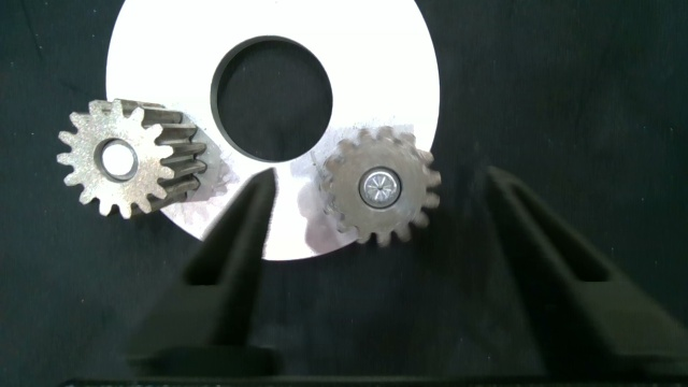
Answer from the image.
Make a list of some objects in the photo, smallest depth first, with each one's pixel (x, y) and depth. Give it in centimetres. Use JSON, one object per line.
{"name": "metal gear", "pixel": [135, 157], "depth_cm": 12.0}
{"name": "metal gear", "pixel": [380, 185], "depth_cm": 12.2}
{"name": "white ring plate", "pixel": [377, 56], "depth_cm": 13.9}

